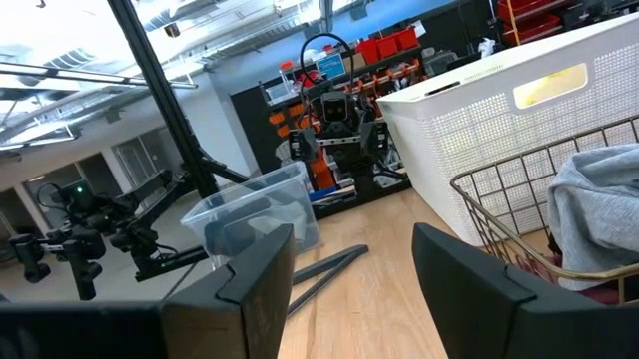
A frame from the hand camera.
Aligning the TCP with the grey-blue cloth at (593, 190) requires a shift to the right.
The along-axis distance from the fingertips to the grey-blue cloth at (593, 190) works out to 5 inches.
